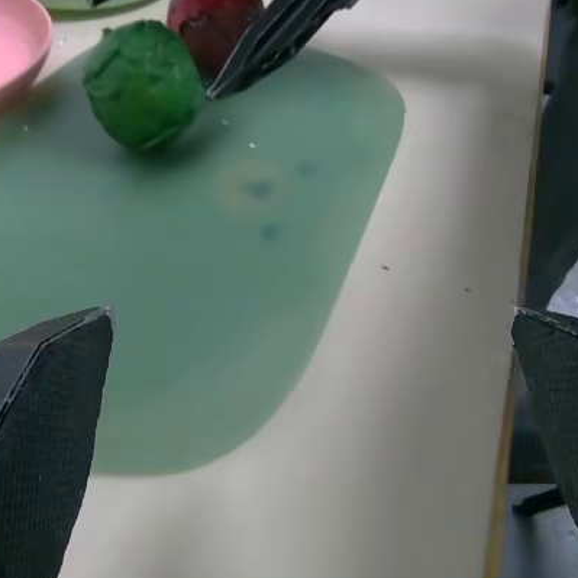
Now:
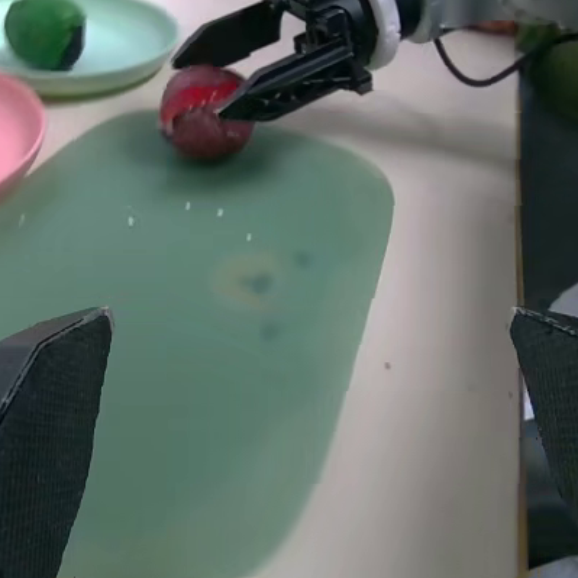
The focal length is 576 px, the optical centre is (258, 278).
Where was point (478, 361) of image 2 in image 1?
[480, 270]
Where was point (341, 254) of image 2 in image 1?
[345, 164]
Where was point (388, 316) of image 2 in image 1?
[389, 225]
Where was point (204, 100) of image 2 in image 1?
[211, 8]
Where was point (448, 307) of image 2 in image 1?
[453, 219]
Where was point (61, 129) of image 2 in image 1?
[70, 42]
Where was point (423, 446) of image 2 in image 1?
[414, 348]
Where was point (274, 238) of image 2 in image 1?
[277, 148]
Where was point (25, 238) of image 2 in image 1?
[26, 144]
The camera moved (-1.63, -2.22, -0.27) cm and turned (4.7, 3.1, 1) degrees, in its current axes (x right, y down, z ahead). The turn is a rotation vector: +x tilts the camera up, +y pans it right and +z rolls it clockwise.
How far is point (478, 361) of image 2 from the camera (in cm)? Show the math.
In image 1: (480, 270)
Lens distortion: small
Without the rotation = (480, 270) rotated by (-4.7, -3.1, -1) degrees = (446, 313)
Parallax in y = 313 − 361 = -48 px
Pixels from centre = 313 − 278 = 35 px
Depth = (focal length × move down − pixels from centre × move ahead) / parallax = (576 × (-2.22) − 35 × (-0.27)) / (-48) = (-1278.72 − (-9.45)) / (-48) = -1269.27 / (-48) = 26.4 cm
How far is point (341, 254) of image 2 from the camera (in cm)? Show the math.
In image 1: (345, 164)
Lens distortion: small
Without the rotation = (345, 164) rotated by (-4.7, -3.1, -1) degrees = (311, 212)
Parallax in y = 212 − 254 = -42 px
Pixels from centre = 212 − 278 = -66 px
Depth = (focal length × move down − pixels from centre × move ahead) / parallax = (576 × (-2.22) − (-66) × (-0.27)) / (-42) = (-1278.72 − 17.82) / (-42) = -1296.54 / (-42) = 30.9 cm
